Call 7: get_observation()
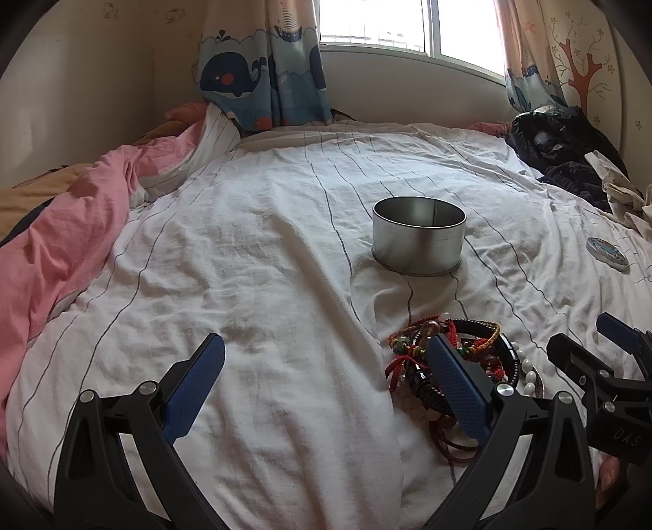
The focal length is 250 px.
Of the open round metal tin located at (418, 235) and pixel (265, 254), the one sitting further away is pixel (265, 254).
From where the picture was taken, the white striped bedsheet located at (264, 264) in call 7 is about twenty-three centimetres away.
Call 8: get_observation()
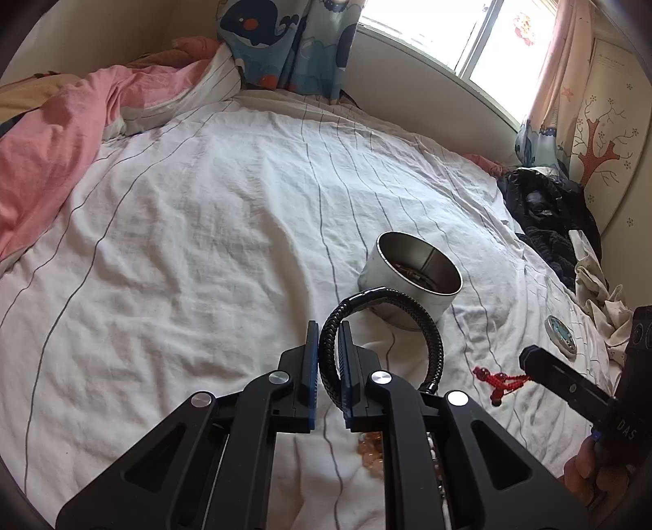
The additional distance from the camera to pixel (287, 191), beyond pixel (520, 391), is twelve centimetres.
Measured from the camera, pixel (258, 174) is thirty-one centimetres away.
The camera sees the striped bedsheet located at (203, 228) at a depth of twenty-one centimetres.
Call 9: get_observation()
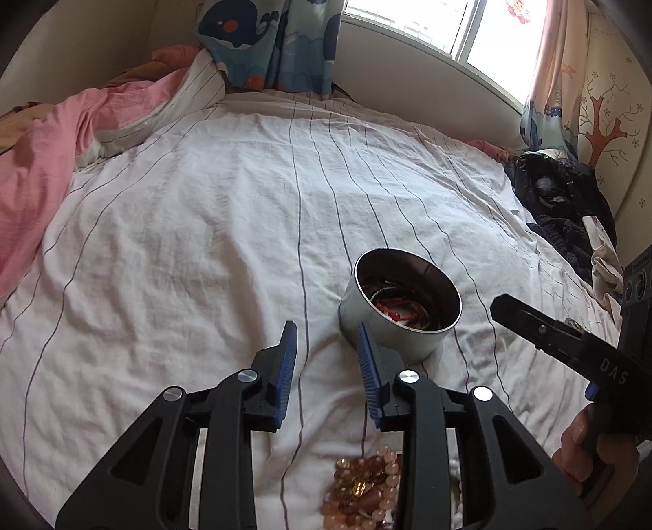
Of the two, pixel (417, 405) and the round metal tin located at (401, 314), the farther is the round metal tin located at (401, 314).
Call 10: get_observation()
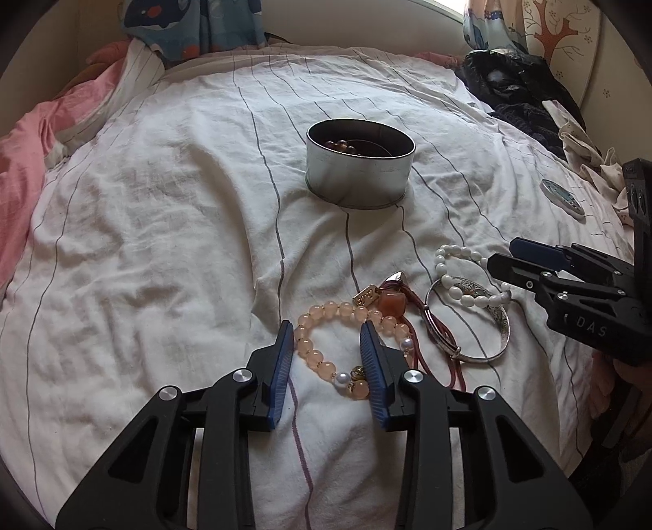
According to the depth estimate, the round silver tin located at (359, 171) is eighteen centimetres from the camera.
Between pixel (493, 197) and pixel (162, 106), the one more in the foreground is pixel (493, 197).
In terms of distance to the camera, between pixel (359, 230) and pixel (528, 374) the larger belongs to pixel (359, 230).
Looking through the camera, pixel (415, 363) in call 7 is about twelve centimetres away.
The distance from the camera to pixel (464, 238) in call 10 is nineteen centimetres.
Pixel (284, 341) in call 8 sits seventeen centimetres from the camera.
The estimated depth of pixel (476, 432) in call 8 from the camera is five centimetres.
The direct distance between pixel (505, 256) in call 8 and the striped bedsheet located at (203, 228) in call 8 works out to fifty-seven centimetres.
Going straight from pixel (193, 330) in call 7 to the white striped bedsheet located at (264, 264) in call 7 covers nine centimetres.
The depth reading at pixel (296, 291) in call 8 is twenty centimetres.
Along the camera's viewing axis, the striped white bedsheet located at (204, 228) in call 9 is twenty-two centimetres out.
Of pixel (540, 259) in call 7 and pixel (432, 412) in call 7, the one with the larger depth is pixel (540, 259) in call 7.
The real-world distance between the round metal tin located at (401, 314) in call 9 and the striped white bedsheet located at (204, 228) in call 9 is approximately twenty centimetres.
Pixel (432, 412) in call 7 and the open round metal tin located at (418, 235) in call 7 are fifteen centimetres apart.
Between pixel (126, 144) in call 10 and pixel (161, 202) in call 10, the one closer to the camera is pixel (161, 202) in call 10.
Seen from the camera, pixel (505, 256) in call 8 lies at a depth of forty-six centimetres.
